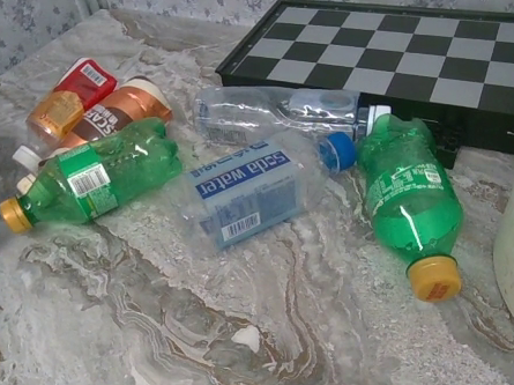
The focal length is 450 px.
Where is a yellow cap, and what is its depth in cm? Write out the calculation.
Pixel: (433, 274)
Endpoints: (411, 284), (457, 273)
Size in pixels = √((457 − 411)² + (284 − 273)²) = 47 px
Physical size ≈ 2.8 cm
Distance = focal length × physical size / size in pixels = 450 × 2.8 / 47 = 26.8 cm
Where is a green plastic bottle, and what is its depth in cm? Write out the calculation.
Pixel: (415, 210)
Endpoints: (374, 224), (453, 192)
Size in pixels = √((453 − 374)² + (224 − 192)²) = 85 px
Physical size ≈ 5.6 cm
Distance = focal length × physical size / size in pixels = 450 × 5.6 / 85 = 29.6 cm
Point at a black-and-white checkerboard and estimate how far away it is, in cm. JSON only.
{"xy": [484, 65], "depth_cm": 42.1}
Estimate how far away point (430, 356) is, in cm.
29.4
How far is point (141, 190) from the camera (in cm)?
40.9
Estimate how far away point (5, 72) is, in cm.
69.2
